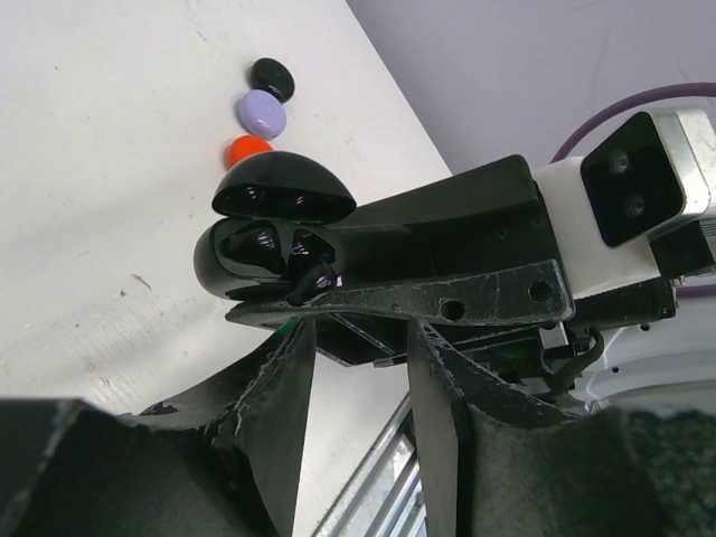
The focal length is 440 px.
Operator: I need to know if the spot at pixel (605, 159) is closer than 300 mm to the camera.
A) Yes B) No
Robot: A
Operator: Could you tell me how far apart the spot at pixel (454, 280) and the shiny black round charging case at (229, 270) really are?
A) 83 mm B) 42 mm
Robot: A
Operator: I need to know which is nearer the camera, the spot at pixel (22, 324) or the shiny black round charging case at (229, 270).
A) the shiny black round charging case at (229, 270) B) the spot at pixel (22, 324)
Robot: A
Operator: Measured from the camera, is the spot at pixel (559, 393) farther than the spot at pixel (454, 280)?
A) Yes B) No
Robot: A
Operator: Along the viewing direction, how far away is the spot at pixel (195, 33)?
A) 263 mm B) 425 mm
Robot: B
